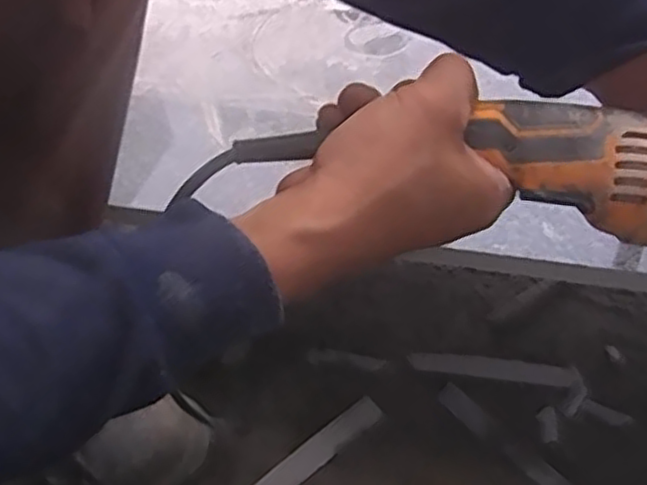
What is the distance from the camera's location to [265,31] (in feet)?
2.48

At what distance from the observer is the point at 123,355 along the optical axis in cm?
26.6

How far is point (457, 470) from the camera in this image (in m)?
0.57

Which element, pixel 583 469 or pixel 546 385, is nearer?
pixel 583 469

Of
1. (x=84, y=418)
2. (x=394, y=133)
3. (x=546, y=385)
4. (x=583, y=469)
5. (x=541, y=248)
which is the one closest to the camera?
(x=84, y=418)

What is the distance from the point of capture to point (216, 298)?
0.28 meters

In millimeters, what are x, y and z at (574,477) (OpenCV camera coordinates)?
(209, 195, 554)

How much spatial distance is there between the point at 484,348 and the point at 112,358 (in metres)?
0.47

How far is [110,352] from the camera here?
10.43 inches

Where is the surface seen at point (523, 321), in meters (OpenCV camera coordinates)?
(0.204, 0.081, 0.694)

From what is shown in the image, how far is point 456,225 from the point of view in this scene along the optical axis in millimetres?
334

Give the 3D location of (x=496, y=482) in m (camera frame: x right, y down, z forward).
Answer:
(0.145, 0.201, 0.562)

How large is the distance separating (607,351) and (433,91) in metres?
0.43

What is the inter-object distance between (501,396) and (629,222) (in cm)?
30.5

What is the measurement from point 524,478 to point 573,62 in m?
0.35

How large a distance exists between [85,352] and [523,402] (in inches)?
17.63

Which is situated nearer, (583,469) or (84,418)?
(84,418)

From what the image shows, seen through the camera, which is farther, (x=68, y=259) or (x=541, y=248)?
(x=541, y=248)

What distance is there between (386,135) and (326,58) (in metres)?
0.40

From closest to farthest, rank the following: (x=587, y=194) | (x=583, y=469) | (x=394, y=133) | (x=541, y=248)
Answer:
(x=394, y=133)
(x=587, y=194)
(x=541, y=248)
(x=583, y=469)

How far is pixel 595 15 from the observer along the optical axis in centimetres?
34.3

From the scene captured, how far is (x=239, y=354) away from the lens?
69.3 centimetres

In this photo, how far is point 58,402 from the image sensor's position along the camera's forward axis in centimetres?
25.5
